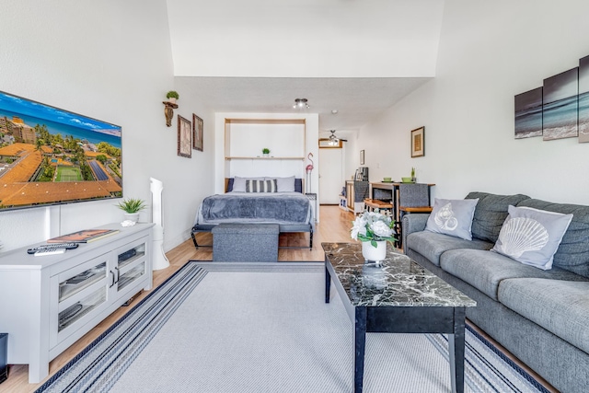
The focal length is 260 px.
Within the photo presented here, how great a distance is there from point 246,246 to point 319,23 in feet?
10.4

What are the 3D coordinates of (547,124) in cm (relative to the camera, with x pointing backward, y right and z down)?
(-218, 211, -60)

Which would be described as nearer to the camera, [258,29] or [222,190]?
[258,29]

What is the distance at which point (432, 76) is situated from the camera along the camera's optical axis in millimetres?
3859

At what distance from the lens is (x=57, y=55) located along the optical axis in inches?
74.7

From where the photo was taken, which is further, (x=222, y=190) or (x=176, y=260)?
(x=222, y=190)

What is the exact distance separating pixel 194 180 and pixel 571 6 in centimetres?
499

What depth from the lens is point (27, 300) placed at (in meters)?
1.31

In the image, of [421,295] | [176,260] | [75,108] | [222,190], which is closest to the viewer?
[421,295]

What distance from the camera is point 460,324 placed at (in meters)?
1.19

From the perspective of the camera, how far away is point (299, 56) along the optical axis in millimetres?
3812

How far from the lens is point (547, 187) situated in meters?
2.22

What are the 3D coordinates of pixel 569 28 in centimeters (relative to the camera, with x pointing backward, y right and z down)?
(-203, 214, -131)

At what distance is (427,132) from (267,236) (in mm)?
2991

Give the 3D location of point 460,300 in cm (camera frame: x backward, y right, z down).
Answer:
(-120, 77, 48)

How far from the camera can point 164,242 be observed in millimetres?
3627

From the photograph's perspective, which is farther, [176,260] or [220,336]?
[176,260]

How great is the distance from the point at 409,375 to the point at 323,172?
9.11 meters

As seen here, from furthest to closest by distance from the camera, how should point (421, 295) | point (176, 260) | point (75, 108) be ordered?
point (176, 260) → point (75, 108) → point (421, 295)

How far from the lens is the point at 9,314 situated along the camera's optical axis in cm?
133

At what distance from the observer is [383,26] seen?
3615 mm

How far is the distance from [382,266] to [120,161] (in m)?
2.51

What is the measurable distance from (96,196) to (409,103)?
15.7 feet
